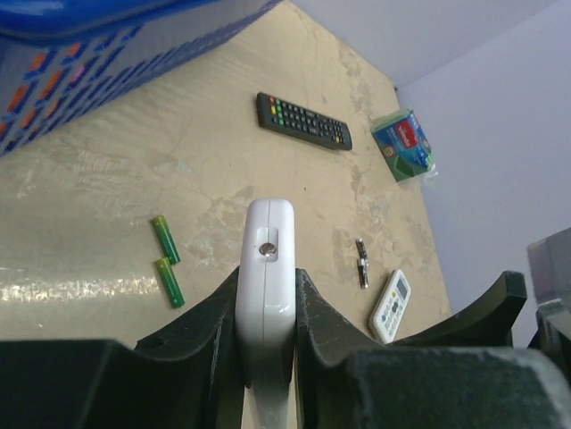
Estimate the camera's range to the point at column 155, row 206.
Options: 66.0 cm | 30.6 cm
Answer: 30.6 cm
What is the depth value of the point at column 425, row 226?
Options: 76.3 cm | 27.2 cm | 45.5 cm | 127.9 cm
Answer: 76.3 cm
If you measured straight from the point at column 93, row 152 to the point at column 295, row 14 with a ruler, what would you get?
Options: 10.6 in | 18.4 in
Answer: 18.4 in
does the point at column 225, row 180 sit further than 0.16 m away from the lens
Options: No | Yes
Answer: Yes
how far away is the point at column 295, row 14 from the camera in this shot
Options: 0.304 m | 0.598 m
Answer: 0.598 m
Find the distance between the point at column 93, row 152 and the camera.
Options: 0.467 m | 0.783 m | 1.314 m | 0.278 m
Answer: 0.278 m
